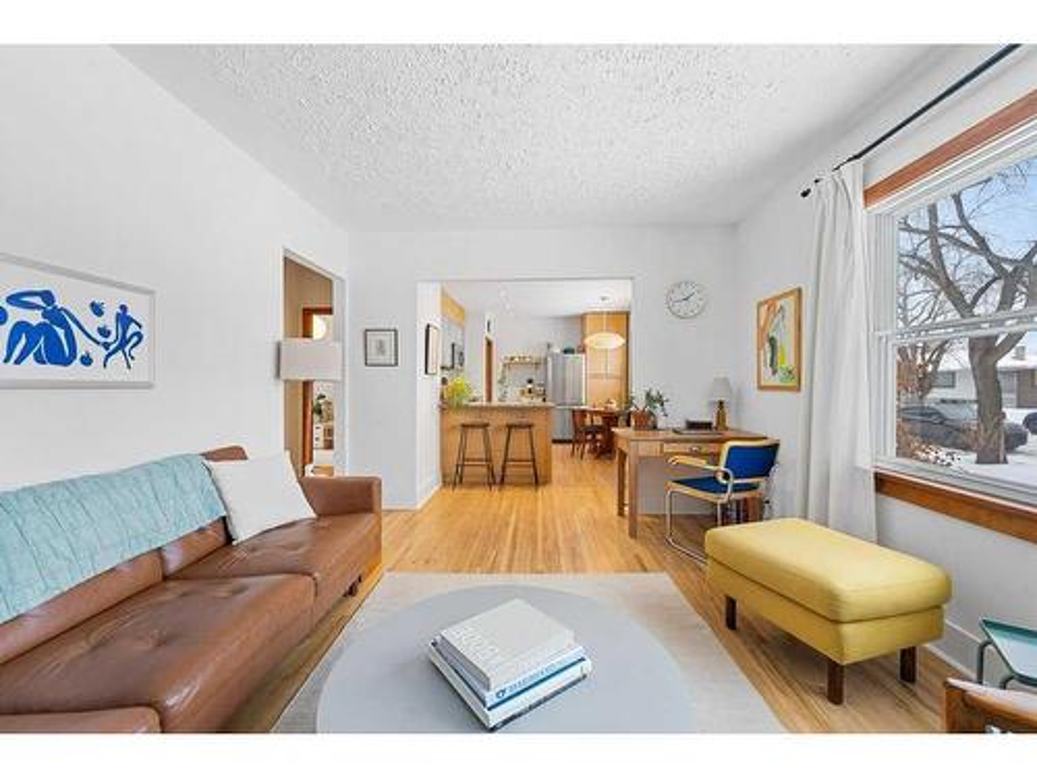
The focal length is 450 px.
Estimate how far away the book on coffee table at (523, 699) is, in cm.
105.6
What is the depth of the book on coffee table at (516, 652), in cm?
112.7
